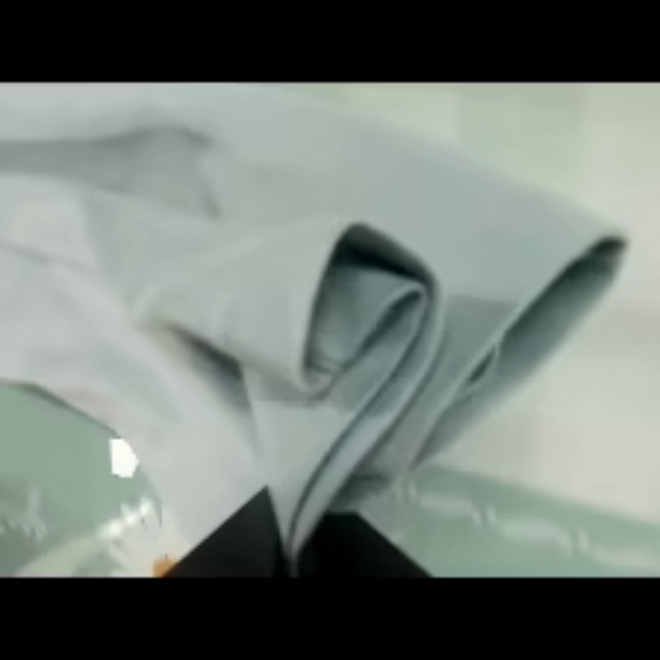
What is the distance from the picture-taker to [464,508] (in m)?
0.251

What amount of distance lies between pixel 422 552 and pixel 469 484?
3.1cm

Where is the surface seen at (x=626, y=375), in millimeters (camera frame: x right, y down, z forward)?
(111, 3, 221)

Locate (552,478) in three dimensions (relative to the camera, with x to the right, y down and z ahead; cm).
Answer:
(9.5, 4.0, 24.2)

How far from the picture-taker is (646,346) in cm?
21.8

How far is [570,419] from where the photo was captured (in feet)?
0.766

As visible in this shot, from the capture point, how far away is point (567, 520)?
0.242m

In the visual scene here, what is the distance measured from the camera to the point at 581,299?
0.218m

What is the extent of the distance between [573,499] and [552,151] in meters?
0.120

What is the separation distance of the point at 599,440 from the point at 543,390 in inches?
0.99

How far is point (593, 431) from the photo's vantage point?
231 millimetres

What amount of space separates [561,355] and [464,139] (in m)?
0.080

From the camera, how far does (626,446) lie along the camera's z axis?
9.06 inches

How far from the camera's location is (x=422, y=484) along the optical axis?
9.94 inches

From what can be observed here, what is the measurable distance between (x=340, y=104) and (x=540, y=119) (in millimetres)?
68

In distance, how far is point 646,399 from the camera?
22.3 cm

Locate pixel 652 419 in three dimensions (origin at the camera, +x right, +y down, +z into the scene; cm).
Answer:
(12.1, 1.8, 22.5)
